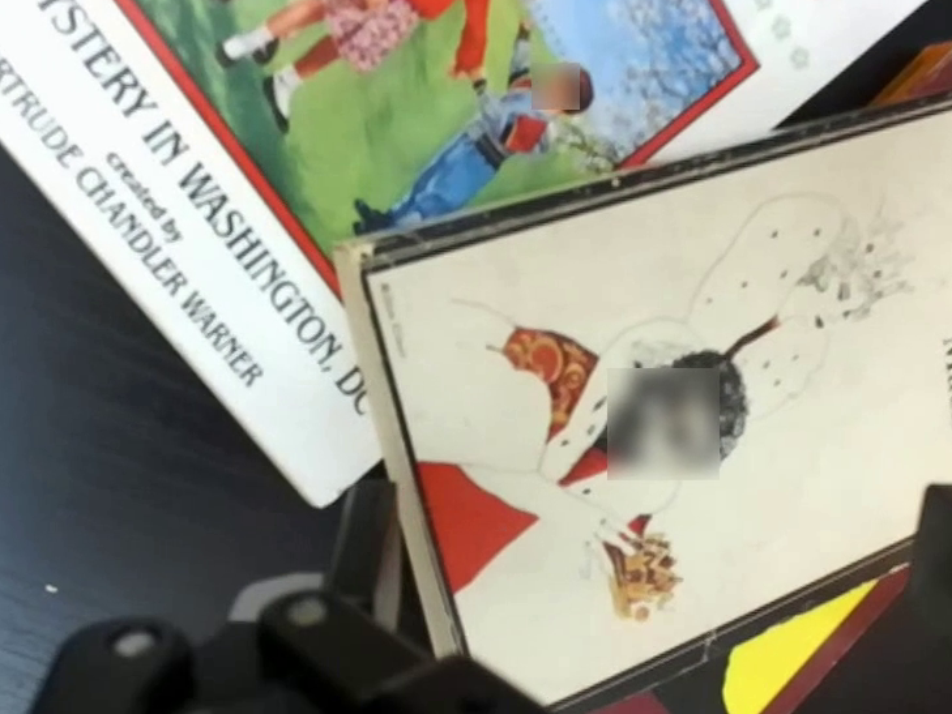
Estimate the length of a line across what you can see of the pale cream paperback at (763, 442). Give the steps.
Actual size ≈ 10.5 cm
Edge pixels: (693, 160), (803, 600)
Size in the image = sqrt((803 - 693)^2 + (600 - 160)^2) = 454 px
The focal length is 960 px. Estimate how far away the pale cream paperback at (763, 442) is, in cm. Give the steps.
Distance = focal length * actual size / size in the image = 960 * 10.5 / 454 = 22.2 cm
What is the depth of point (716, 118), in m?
0.214
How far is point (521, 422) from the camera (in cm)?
19.2
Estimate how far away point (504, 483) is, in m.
0.192
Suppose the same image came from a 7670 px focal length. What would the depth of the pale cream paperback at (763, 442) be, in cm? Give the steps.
Distance = focal length * actual size / size in the image = 7670 * 10.5 / 454 = 177.4 cm
